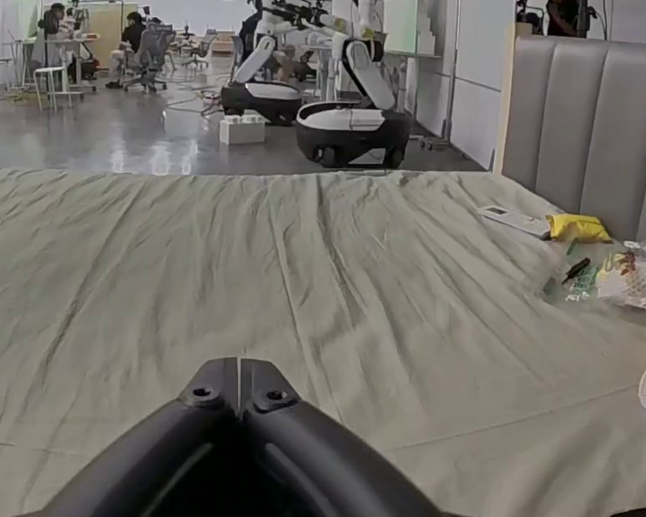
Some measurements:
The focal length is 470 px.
The z-distance from the camera to the surface at (469, 30) is 117.0 in.
As for the surface at (449, 126) and the surface at (396, 264), the farther away is the surface at (449, 126).
The surface at (628, 257) lies at roughly 23.7 in from the camera.
The distance between the lens and the surface at (535, 215) is 34.8 in.
The z-distance from the camera to the surface at (523, 344) is 20.5 in.
